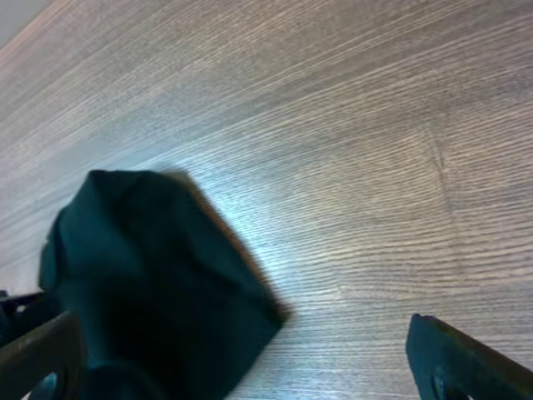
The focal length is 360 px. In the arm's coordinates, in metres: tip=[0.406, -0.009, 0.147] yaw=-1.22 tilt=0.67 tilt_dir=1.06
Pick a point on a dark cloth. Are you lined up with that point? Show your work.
Dark cloth: at (144, 270)
Going straight down, the gripper lands at: (365, 265)
Offset right in the picture ≈ -0.180 m
Offset up in the picture ≈ -0.013 m
Picture right, in the arm's axes = (cos(yaw), sin(yaw)) = (cos(-1.22), sin(-1.22)) = (0.344, -0.939)
Picture up, in the arm's axes = (-sin(yaw), cos(yaw)) = (0.939, 0.344)
Move = offset right × picture right + offset up × picture up = -0.180 × (0.344, -0.939) + (-0.013) × (0.939, 0.344) = (-0.074, 0.165) m
New position = tip + move = (0.406, -0.009) + (-0.074, 0.165) = (0.332, 0.156) m
Length of the move = √((-0.074)² + 0.165²) = 0.181 m
Lined up (within 0.02 m)? 0.181 ≥ 0.02, so no
